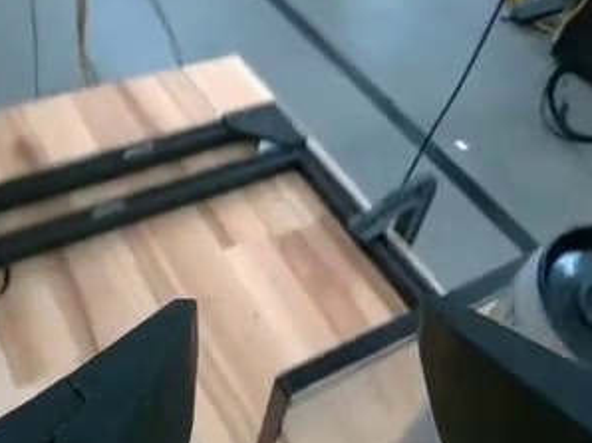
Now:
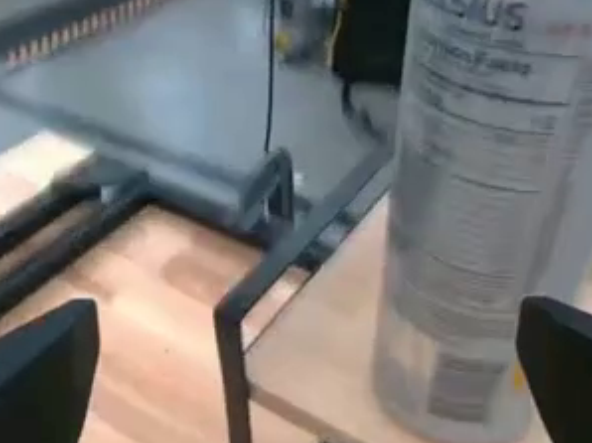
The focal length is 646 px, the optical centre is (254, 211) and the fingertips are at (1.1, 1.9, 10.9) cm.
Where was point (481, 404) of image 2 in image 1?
out of view
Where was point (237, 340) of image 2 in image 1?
[285, 402]
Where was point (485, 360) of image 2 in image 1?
out of view
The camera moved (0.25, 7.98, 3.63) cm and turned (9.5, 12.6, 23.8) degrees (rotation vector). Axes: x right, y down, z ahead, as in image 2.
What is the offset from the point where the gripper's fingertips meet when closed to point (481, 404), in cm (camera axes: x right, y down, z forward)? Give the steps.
Same point in image 1: out of view, so can't triangulate
Depth ≈ 19.2 cm
Right of the camera = (x − centre x) × depth ÷ focal length = (481 − 254) × 19.2 ÷ 646 = 6.7 cm
Down from the camera = (y − centre y) × depth ÷ focal length = (404 − 211) × 19.2 ÷ 646 = 5.7 cm
From the fingertips = (right, down, depth) − fingertips = (6.7, 5.7, 19.2) − (1.1, 1.9, 10.9) = (5.6, 3.8, 8.3) cm
Between the fingers? no
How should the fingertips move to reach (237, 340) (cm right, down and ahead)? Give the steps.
Same point in image 1: (285, 402)
Lens distortion: small
With the camera's turn undone = (285, 402) rotated by (-9.5, -12.6, -23.8) degrees = (246, 522)
Shift in y = 522 − 340 = 182 px
Pixels from centre = 522 − 211 = 311 px
Depth = (focal length × move down − pixels from centre × move ahead) ÷ shift = (646 × 7.98 − 311 × 3.63) ÷ 182 = (5155.08 − 1128.93) ÷ 182 = 4026.15 ÷ 182 = 22.1 cm
Right of the camera = (x − centre x) × depth ÷ focal length = (237 − 254) × 22.1 ÷ 646 = -0.6 cm
Down from the camera = (y − centre y) × depth ÷ focal length = (340 − 211) × 22.1 ÷ 646 = 4.4 cm
From the fingertips = (right, down, depth) − fingertips = (-0.6, 4.4, 22.1) − (1.1, 1.9, 10.9) = (-1.7, 2.5, 11.2) cm
Between the fingers? no
